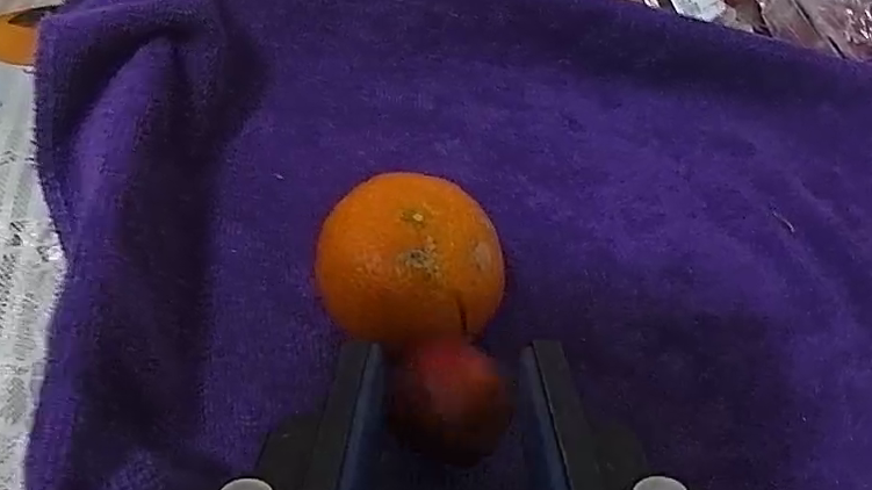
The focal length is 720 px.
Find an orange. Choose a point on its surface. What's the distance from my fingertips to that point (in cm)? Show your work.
Where the fingertips would meet: at (448, 364), depth ~ 13.1 cm
Orange: at (405, 266), depth ~ 14.3 cm
Ahead = object depth - fingertip depth = 14.3 - 13.1 = 1.2 cm
Right of the fingertips ~ -0.9 cm
Down from the fingertips ~ -1.7 cm
Straight-line distance = sqrt(ahead**2 + right**2 + down**2) = sqrt(1.2**2 + (-0.9)**2 + (-1.7)**2) = 2.3 cm
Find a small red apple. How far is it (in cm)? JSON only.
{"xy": [451, 402], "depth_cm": 11.7}
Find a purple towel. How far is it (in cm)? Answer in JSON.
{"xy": [715, 214], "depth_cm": 22.8}
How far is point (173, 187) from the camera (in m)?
0.157
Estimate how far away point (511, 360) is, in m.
0.165
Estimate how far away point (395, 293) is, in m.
0.141
